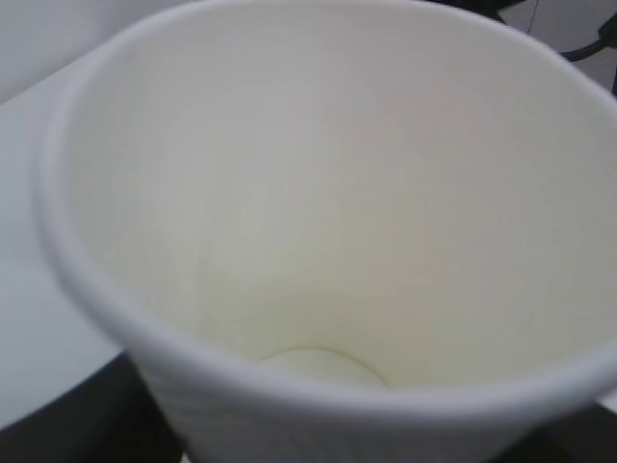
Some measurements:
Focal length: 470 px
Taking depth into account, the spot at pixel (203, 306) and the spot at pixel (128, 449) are 53 millimeters apart.
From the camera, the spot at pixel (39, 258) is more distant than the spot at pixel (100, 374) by 235 millimeters.
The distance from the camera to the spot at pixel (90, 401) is 77 millimeters.
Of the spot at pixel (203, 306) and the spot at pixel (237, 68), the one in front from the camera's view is the spot at pixel (237, 68).
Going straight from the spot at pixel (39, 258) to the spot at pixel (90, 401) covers 284 millimeters.
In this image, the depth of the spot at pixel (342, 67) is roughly 99 millimeters.
